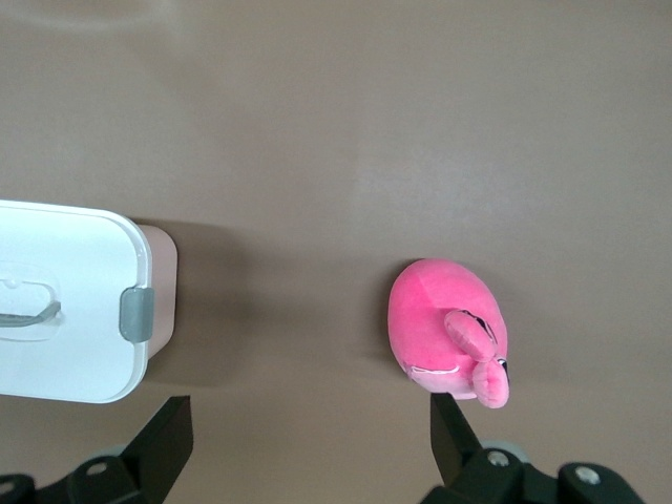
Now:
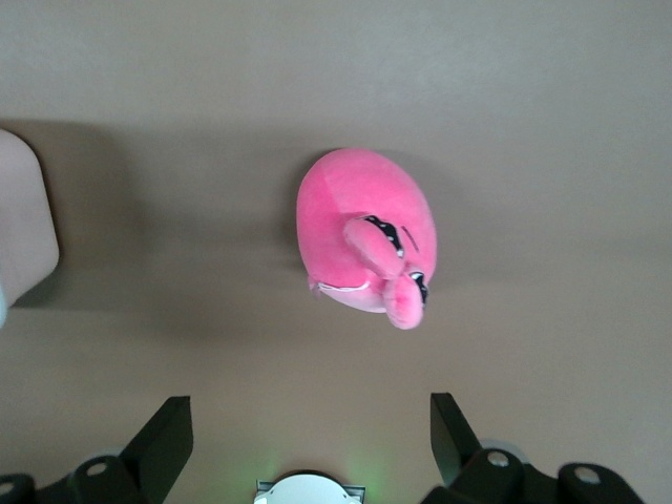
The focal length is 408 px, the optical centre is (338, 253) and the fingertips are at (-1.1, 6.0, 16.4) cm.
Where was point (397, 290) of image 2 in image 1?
[488, 372]
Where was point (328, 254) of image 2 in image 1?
[422, 342]
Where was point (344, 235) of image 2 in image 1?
[446, 324]
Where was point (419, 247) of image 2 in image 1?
[498, 340]
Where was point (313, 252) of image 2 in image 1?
[407, 340]
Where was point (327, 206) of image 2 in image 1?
[422, 301]
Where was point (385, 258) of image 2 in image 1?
[484, 342]
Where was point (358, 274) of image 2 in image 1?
[450, 359]
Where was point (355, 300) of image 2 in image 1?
[443, 384]
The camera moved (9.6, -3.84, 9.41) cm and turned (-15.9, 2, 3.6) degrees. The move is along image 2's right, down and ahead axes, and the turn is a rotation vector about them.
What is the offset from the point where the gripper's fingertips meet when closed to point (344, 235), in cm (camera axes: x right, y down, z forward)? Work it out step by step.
Match in image 1: (446, 324)
Lens distortion: small
With the camera's turn undone = (446, 324) rotated by (15.9, -2, -3.6) degrees = (431, 203)
Parallax in x = 431 - 344 = 87 px
Pixels from centre = 431 - 338 = 93 px
Depth = (focal length × move right - pixels from centre × move ahead) / parallax = (408 × 9.6 - 93 × 9.41) / 87 = (3916.8 - 875.13) / 87 = 3041.67 / 87 = 35.0 cm
Right of the camera = (x - centre x) × depth / focal length = (344 - 338) × 35.0 / 408 = 0.5 cm
Down from the camera = (y - centre y) × depth / focal length = (235 - 253) × 35.0 / 408 = -1.5 cm
From the fingertips = (right, down, depth) - fingertips = (0.5, -1.5, 35.0) - (-1.1, 6.0, 16.4) = (1.6, -7.5, 18.6) cm
Between the fingers? no
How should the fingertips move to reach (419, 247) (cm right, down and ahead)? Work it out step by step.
Match in image 1: (498, 340)
Lens distortion: small
With the camera's turn undone = (498, 340) rotated by (15.9, -2, -3.6) degrees = (481, 216)
Parallax in x = 481 - 419 = 62 px
Pixels from centre = 481 - 338 = 143 px
Depth = (focal length × move right - pixels from centre × move ahead) / parallax = (408 × 9.6 - 143 × 9.41) / 62 = (3916.8 - 1345.63) / 62 = 2571.17 / 62 = 41.5 cm
Right of the camera = (x - centre x) × depth / focal length = (419 - 338) × 41.5 / 408 = 8.2 cm
Down from the camera = (y - centre y) × depth / focal length = (247 - 253) × 41.5 / 408 = -0.6 cm
From the fingertips = (right, down, depth) - fingertips = (8.2, -0.6, 41.5) - (-1.1, 6.0, 16.4) = (9.3, -6.6, 25.1) cm
Between the fingers? no
